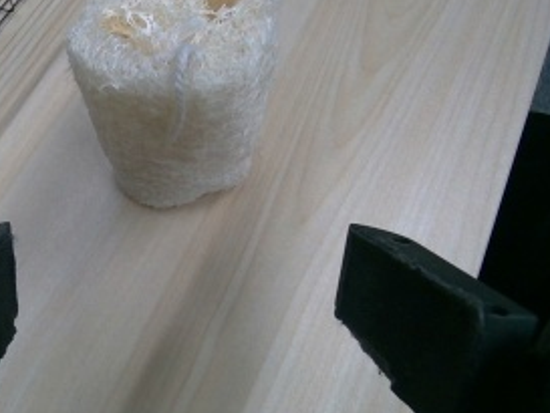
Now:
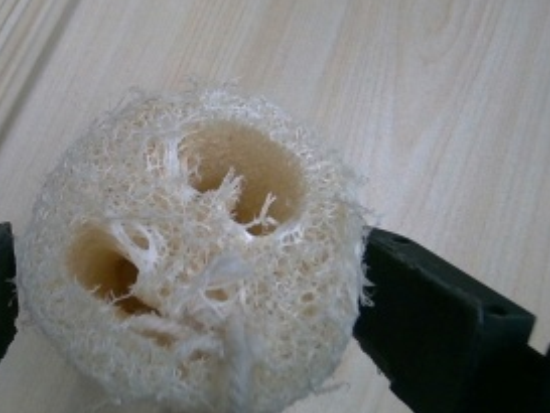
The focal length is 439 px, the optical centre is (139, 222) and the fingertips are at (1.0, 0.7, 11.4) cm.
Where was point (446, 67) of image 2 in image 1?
[406, 22]
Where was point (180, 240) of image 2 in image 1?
[165, 18]
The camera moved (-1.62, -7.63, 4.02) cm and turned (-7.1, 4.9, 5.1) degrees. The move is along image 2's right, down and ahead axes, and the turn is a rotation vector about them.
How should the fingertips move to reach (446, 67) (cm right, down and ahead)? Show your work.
Match in image 1: (406, 22)
Lens distortion: small
With the camera's turn undone = (406, 22) rotated by (7.1, -4.9, -5.1) degrees = (352, -59)
Parallax in y = -59 − 67 = -126 px
Pixels from centre = -59 − 222 = -281 px
Depth = (focal length × move down − pixels from centre × move ahead) ÷ parallax = (439 × (-7.63) − (-281) × 4.02) ÷ (-126) = (-3349.57 − (-1129.62)) ÷ (-126) = -2219.95 ÷ (-126) = 17.6 cm
Right of the camera ≈ 12.5 cm
Down from the camera ≈ -6.3 cm
From the fingertips = (right, down, depth) − fingertips = (12.5, -6.3, 17.6) − (1.0, 0.7, 11.4) = (11.5, -7.0, 6.2) cm
Between the fingers? no
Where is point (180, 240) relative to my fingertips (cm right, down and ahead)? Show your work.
Match in image 1: (165, 18)
Lens distortion: small
With the camera's turn undone = (165, 18) rotated by (7.1, -4.9, -5.1) degrees = (106, -53)
Parallax in y = -53 − 240 = -293 px
Pixels from centre = -53 − 222 = -275 px
Depth = (focal length × move down − pixels from centre × move ahead) ÷ parallax = (439 × (-7.63) − (-275) × 4.02) ÷ (-293) = (-3349.57 − (-1105.5)) ÷ (-293) = -2244.07 ÷ (-293) = 7.7 cm
Right of the camera = (x − centre x) × depth ÷ focal length = (180 − 139) × 7.7 ÷ 439 = 0.7 cm
Down from the camera = (y − centre y) × depth ÷ focal length = (240 − 222) × 7.7 ÷ 439 = 0.3 cm
From the fingertips = (right, down, depth) − fingertips = (0.7, 0.3, 7.7) − (1.0, 0.7, 11.4) = (-0.3, -0.4, -3.7) cm
Between the fingers? maybe
